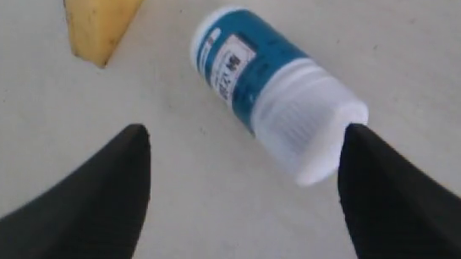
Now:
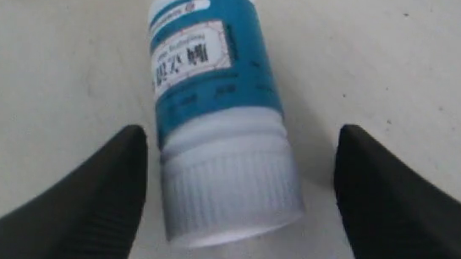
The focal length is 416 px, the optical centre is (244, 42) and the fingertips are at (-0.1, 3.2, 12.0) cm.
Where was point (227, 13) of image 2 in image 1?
[234, 27]
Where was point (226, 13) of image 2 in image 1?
[233, 28]
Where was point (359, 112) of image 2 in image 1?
[353, 50]
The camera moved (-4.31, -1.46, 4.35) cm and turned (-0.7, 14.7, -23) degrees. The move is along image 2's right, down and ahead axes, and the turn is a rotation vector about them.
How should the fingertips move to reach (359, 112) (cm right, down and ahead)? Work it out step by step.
Same point in image 1: (353, 50)
Lens distortion: small
Corrected for the turn = (353, 50) rotated by (0.7, -14.7, 23) degrees = (236, 65)
Disparity in x = 236 − 359 = -123 px
Pixels from centre = 236 − 244 = -8 px
Depth = (focal length × move right − pixels from centre × move ahead) / disparity = (416 × (-4.31) − (-8) × 4.35) / (-123) = (-1792.96 − (-34.8)) / (-123) = -1758.16 / (-123) = 14.3 cm
Right of the camera = (x − centre x) × depth / focal length = (359 − 244) × 14.3 / 416 = 4.0 cm
Down from the camera = (y − centre y) × depth / focal length = (112 − 42) × 14.3 / 416 = 2.4 cm
Offset = (right, down, depth) − fingertips = (4.0, 2.4, 14.3) − (-0.1, 3.2, 12.0) = (4.1, -0.8, 2.3) cm
Would closing now pinch that exact spot? no
